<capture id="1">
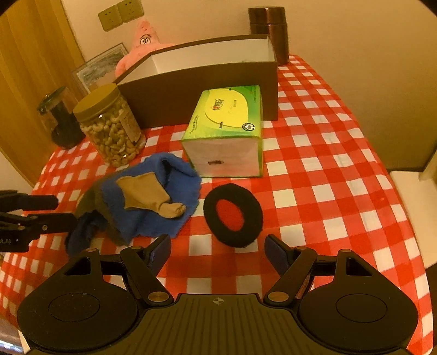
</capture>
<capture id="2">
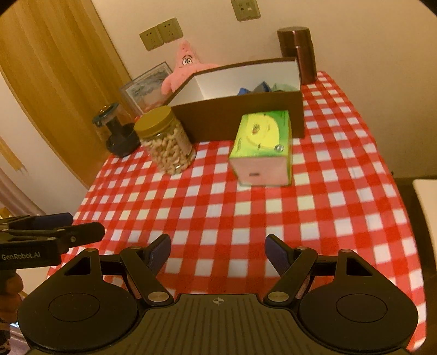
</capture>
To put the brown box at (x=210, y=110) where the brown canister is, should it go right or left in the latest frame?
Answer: Right
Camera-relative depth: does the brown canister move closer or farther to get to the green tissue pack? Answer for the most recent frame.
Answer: Closer
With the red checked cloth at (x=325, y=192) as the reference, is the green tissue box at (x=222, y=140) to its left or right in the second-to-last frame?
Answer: Left
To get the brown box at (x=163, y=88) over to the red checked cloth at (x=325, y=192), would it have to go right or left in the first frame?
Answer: Right
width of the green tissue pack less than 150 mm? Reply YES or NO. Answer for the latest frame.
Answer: YES
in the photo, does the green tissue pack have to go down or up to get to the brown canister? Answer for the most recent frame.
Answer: Up
